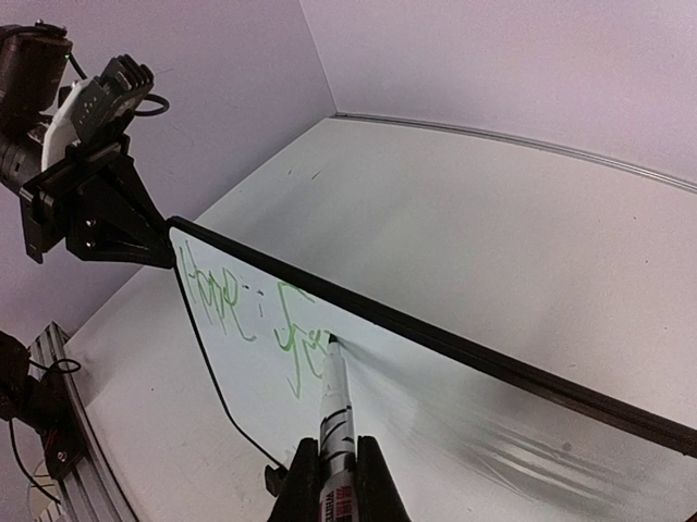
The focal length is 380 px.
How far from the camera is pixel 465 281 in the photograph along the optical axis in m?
0.386

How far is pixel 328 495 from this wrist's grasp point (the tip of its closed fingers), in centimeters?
2.2

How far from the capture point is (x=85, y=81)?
0.154m

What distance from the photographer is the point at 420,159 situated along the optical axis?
0.571 metres

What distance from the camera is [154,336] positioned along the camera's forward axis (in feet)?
1.512

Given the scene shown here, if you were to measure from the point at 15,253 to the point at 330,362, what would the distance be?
1.934 feet

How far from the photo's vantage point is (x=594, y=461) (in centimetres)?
8.3

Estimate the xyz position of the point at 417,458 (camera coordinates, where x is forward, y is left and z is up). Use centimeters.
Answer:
(14.1, -3.2, -8.2)

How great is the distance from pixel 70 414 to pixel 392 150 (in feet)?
2.090

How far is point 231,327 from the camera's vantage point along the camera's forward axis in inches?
8.28

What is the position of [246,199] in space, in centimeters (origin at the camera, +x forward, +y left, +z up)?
(63.9, 16.4, 11.1)

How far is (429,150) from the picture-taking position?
582 millimetres

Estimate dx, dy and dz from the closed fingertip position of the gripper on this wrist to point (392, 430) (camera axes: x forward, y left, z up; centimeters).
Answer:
(5.0, -1.9, -1.8)

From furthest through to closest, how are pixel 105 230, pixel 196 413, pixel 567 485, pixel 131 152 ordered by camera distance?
pixel 131 152 → pixel 196 413 → pixel 105 230 → pixel 567 485

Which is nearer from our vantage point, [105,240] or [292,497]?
[292,497]

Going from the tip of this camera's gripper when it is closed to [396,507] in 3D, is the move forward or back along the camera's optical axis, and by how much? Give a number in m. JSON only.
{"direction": "back", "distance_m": 0.031}

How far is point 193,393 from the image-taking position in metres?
0.381

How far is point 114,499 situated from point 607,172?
744 millimetres

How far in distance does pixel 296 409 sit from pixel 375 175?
0.439m

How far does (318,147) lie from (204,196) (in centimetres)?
23.5

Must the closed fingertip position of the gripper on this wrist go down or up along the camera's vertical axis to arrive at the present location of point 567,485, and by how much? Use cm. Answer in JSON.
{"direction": "down", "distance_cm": 2.3}

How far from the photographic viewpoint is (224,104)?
24.65 inches

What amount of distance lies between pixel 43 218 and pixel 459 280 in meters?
0.379

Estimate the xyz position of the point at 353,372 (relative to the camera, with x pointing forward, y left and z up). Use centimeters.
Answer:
(14.3, -0.5, -4.3)

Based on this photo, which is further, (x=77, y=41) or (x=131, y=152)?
(x=131, y=152)

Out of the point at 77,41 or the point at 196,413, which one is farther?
the point at 77,41

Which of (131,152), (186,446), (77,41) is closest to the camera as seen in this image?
(186,446)
